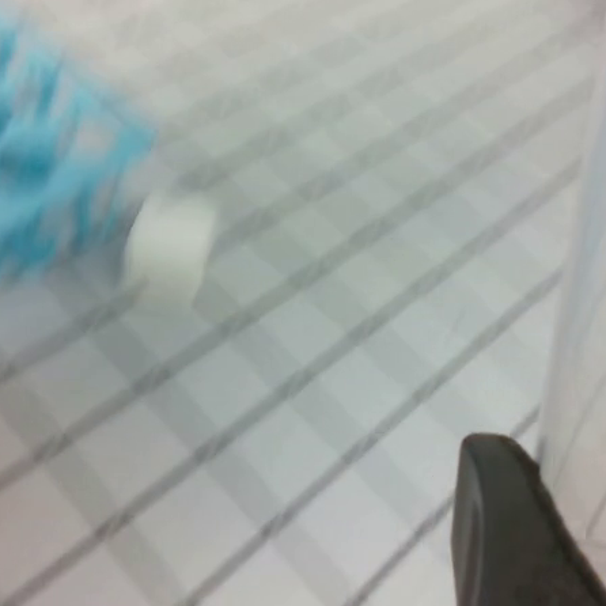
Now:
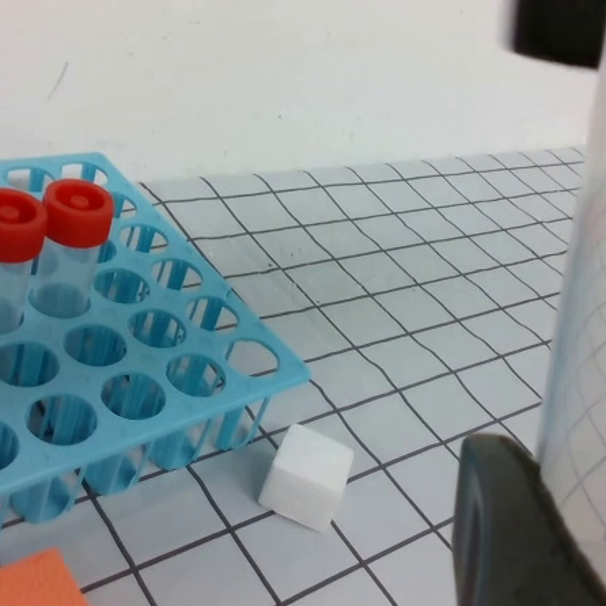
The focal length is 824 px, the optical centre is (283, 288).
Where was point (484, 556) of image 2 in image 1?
on the gripper
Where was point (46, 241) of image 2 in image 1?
out of view
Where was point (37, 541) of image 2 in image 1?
out of view
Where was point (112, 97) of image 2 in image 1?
out of view
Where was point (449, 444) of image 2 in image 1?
[322, 198]
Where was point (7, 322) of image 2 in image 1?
out of view
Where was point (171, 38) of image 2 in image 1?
out of view
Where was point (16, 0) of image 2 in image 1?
out of view
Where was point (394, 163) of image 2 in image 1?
out of view
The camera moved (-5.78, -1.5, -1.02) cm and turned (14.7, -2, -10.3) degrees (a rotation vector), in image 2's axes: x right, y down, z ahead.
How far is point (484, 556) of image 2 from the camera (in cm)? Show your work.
Match in image 1: it moves with the camera, so can't triangulate
Depth by eye ≈ 8.2 cm
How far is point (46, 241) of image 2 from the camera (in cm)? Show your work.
Match in image 1: out of view, so can't triangulate
Depth by eye ≈ 34.8 cm
